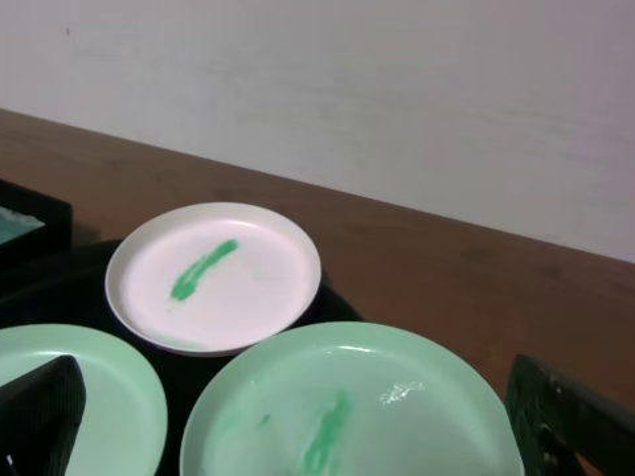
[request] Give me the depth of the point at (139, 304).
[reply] roughly 35.1 cm
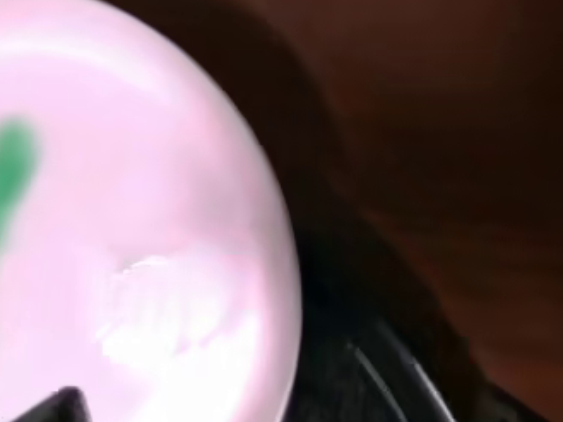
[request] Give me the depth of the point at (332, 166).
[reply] roughly 19.9 cm
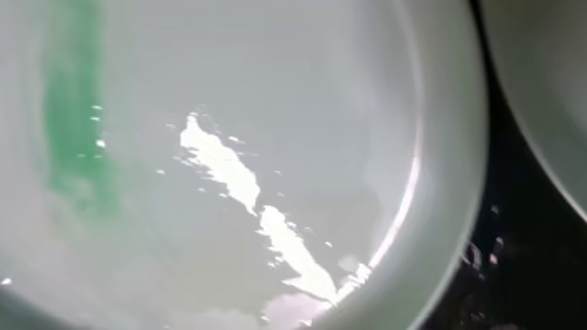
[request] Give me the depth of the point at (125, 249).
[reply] roughly 17.1 cm
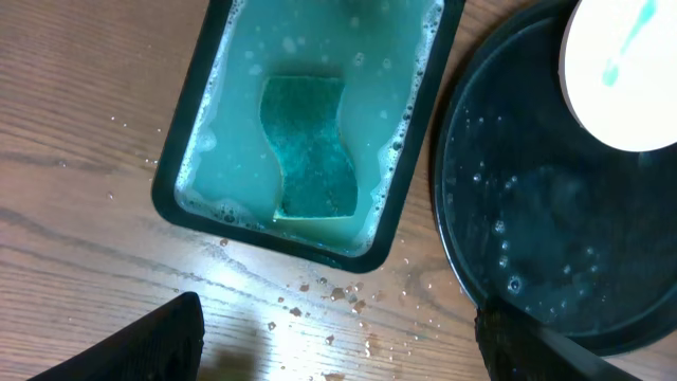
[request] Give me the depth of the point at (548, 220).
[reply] roughly 34.4 cm
